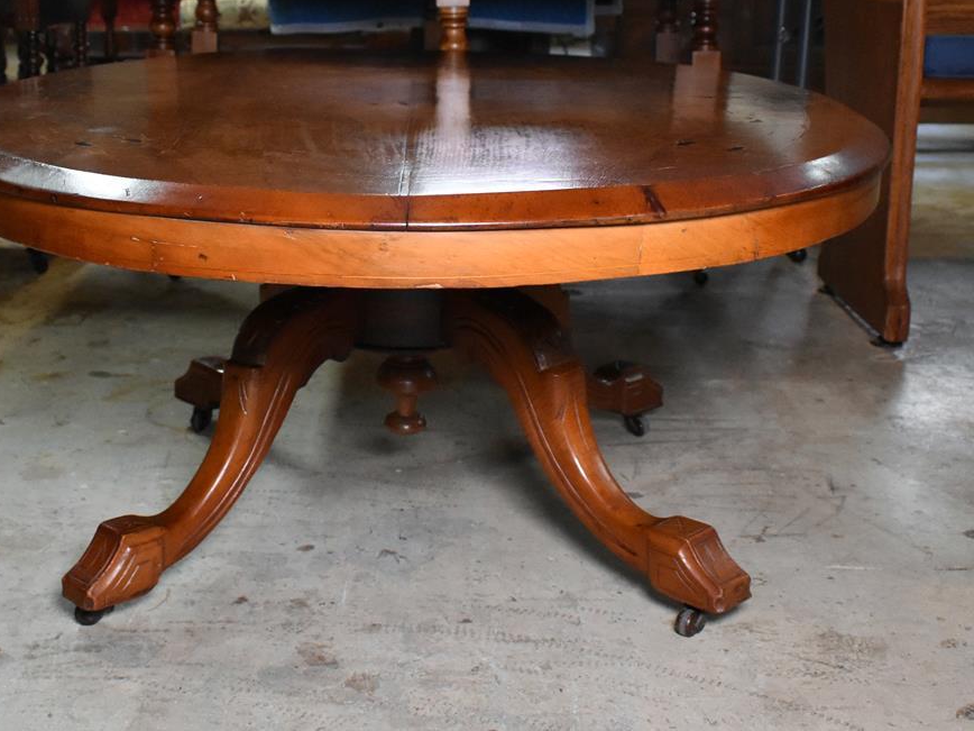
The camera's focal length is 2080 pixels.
how far away is the table base spider legs from the camera in this shot
Give it in m.
=> 2.70
Next, the distance between the table base spider legs near <478, 339> and point <345, 396>. Give it in m.
=> 0.62
What's the camera depth reading for point <30, 183>? Give it in m.
=> 2.23
